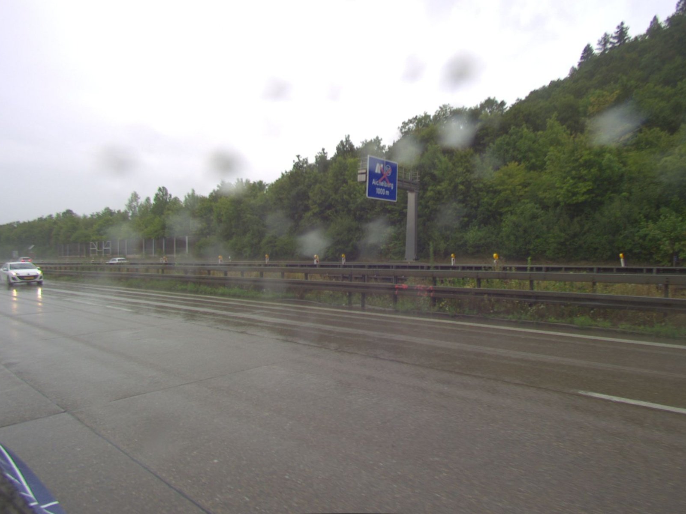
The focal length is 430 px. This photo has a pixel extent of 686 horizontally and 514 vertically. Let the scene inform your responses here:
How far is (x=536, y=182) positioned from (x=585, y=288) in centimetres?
3111

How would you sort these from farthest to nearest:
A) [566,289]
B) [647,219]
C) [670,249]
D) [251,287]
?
[647,219], [670,249], [251,287], [566,289]

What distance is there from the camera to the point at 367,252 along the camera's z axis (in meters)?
45.7

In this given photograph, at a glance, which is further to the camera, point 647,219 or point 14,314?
point 647,219

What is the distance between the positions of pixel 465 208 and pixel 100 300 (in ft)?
102

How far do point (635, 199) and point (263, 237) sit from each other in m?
42.8

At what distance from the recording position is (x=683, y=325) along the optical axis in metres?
7.80

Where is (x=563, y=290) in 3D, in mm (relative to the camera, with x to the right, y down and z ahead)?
(4949, 736, 9494)

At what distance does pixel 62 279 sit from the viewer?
32.4 metres

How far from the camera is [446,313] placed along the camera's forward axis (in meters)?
10.9

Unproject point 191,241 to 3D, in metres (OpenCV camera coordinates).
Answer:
(-25.05, -2.44, 71.19)

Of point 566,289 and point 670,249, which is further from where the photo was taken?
point 670,249

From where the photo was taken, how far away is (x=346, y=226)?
46.6 metres

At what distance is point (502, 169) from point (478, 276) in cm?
3006

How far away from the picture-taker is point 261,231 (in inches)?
2279

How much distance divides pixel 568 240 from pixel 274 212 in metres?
36.7

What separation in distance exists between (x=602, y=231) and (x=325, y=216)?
1210 inches

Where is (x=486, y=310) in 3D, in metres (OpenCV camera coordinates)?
(3.58, 1.30, 10.56)

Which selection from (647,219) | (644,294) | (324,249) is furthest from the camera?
(324,249)

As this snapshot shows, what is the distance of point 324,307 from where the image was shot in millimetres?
12630

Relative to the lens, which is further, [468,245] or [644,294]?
[468,245]

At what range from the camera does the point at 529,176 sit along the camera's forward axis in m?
41.1

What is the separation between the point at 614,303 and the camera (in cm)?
883
